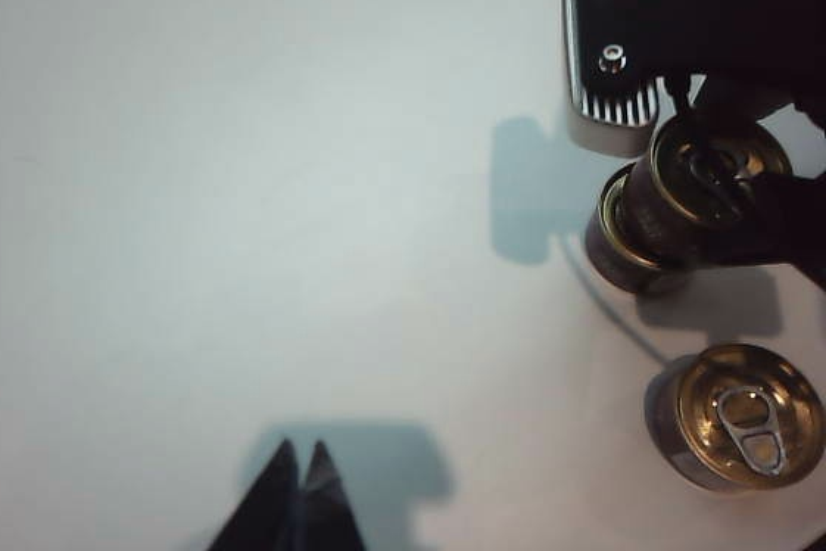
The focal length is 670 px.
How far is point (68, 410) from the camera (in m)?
0.32
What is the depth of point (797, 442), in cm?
24.8
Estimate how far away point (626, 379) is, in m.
0.30
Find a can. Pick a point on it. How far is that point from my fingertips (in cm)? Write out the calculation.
Where the fingertips would meet: at (301, 467), depth ≈ 9.5 cm
Can: at (735, 425), depth ≈ 25.5 cm
Forward = object depth - fingertip depth = 25.5 - 9.5 = 16.0 cm
Right of the fingertips ≈ 14.9 cm
Down from the fingertips ≈ 4.8 cm
Distance = √(forward² + right² + down²) = √(16.0² + 14.9² + 4.8²) = 22.4 cm
